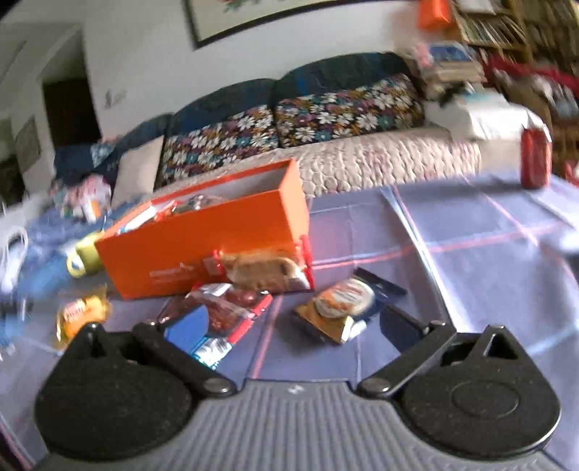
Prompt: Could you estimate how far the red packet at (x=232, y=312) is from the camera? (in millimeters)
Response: ~238 mm.

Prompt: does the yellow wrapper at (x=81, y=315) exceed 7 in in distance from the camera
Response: Yep.

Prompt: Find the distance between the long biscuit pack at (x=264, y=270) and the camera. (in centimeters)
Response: ~26.9 cm.

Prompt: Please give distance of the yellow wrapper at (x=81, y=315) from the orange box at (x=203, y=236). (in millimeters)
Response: ~229 mm.

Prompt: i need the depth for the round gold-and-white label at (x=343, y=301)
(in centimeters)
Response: ~22.1 cm.

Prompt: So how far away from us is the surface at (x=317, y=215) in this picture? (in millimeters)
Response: ~445 mm.

